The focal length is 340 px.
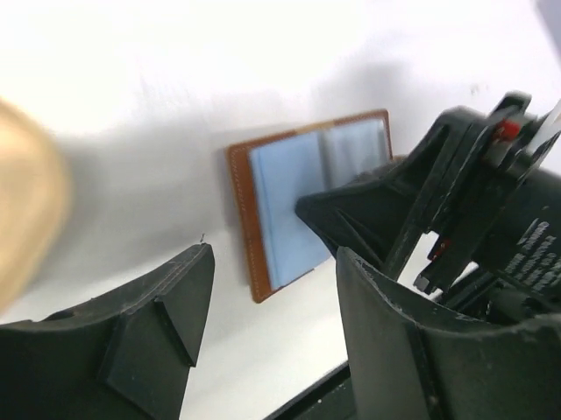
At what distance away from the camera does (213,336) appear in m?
0.237

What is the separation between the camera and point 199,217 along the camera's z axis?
21.5cm

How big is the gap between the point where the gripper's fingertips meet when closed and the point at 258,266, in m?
0.095

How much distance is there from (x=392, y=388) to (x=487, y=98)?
379 mm

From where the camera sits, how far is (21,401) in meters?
0.049

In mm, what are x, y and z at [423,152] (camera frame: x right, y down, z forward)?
(70, -28, 165)

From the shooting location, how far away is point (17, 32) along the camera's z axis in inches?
6.15

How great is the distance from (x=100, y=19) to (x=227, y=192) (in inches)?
4.38

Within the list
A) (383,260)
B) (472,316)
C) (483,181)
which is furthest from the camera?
(472,316)

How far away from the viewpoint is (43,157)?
168 mm

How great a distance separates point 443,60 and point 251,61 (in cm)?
19.6

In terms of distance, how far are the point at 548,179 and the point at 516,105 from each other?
7.3 centimetres

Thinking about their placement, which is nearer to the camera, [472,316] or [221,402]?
[221,402]

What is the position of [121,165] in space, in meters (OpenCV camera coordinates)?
(-0.084, -0.024, 0.187)

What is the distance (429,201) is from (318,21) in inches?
5.85

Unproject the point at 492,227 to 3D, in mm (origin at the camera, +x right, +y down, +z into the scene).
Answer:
(104, 8, 167)

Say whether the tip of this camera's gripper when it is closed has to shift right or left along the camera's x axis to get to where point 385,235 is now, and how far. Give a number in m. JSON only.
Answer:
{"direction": "right", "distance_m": 0.064}

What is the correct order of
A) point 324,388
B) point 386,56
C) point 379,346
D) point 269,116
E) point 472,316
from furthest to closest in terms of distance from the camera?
point 472,316 > point 324,388 > point 386,56 > point 269,116 > point 379,346

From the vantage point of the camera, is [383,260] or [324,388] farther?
[324,388]

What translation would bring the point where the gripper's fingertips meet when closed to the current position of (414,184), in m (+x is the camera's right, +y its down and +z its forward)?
(0.073, -0.029, 0.024)

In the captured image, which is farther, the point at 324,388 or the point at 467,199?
the point at 324,388

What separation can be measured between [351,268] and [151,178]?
131mm

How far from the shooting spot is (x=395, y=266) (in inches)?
7.30

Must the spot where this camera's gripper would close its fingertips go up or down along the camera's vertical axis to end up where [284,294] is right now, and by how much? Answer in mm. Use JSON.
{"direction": "down", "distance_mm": 48}

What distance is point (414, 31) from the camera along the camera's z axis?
283mm

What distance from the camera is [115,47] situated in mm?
176

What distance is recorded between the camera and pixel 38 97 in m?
0.163
